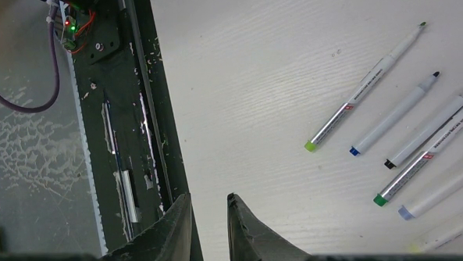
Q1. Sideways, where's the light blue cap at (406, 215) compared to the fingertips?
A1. Right: 6.2 in

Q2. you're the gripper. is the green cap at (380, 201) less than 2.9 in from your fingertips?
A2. No

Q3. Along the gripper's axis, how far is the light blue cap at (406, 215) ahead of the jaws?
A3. 1.5 in

